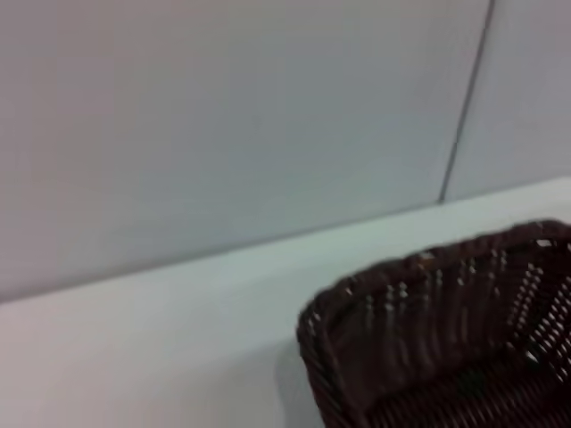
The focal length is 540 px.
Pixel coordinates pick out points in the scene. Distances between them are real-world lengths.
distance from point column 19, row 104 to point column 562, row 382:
41.5 centimeters
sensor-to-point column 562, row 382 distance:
39.4 centimeters
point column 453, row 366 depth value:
40.0 centimeters
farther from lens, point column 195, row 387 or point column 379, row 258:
Point column 379, row 258
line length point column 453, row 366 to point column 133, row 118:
29.2 centimeters
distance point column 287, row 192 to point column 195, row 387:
18.4 centimeters
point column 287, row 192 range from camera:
48.1 centimeters
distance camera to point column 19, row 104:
34.4 centimeters
